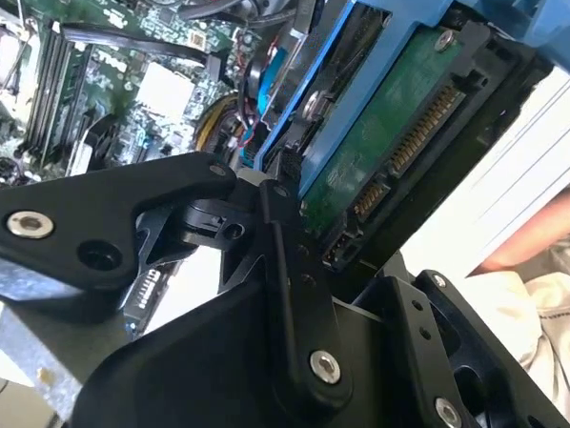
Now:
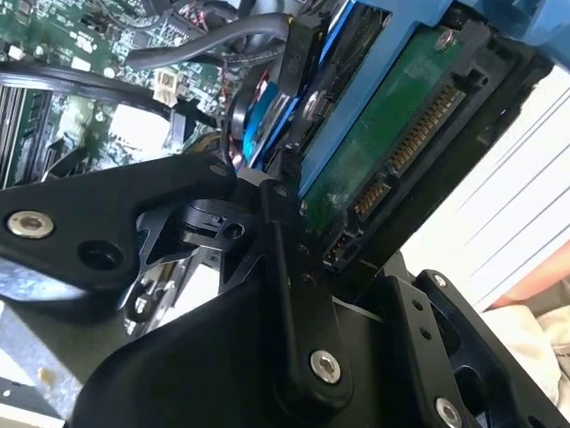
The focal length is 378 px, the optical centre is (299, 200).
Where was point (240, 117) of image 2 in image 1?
[256, 74]
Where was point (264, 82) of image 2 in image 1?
[274, 48]
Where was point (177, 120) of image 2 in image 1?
[214, 62]
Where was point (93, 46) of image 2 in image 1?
[124, 22]
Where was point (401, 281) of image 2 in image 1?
on the gripper
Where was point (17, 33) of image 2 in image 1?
[58, 12]
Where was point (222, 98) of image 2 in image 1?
[237, 67]
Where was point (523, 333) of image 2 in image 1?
[512, 295]
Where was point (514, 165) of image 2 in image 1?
hidden
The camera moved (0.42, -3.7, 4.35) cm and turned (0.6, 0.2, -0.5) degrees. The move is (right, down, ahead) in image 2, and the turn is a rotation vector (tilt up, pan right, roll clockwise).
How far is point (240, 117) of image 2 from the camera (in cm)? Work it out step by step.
Same point in image 1: (256, 74)
Lens distortion: small
Without the rotation = (256, 74) rotated by (-0.6, -0.2, 0.5) degrees = (256, 78)
Disparity in y = 78 - 117 = -39 px
Pixels from centre = 78 - 200 = -122 px
Depth = (focal length * move down - pixels from centre * move ahead) / disparity = (378 * (-3.7) - (-122) * 4.35) / (-39) = (-1398.6 - (-530.7)) / (-39) = -867.9 / (-39) = 22.3 cm
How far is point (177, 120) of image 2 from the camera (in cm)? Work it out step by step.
Same point in image 1: (214, 62)
Lens distortion: small
Without the rotation = (214, 62) rotated by (-0.6, -0.2, 0.5) degrees = (214, 66)
Disparity in y = 66 - 120 = -54 px
Pixels from centre = 66 - 200 = -134 px
Depth = (focal length * move down - pixels from centre * move ahead) / disparity = (378 * (-3.7) - (-134) * 4.35) / (-54) = (-1398.6 - (-582.9)) / (-54) = -815.7 / (-54) = 15.1 cm
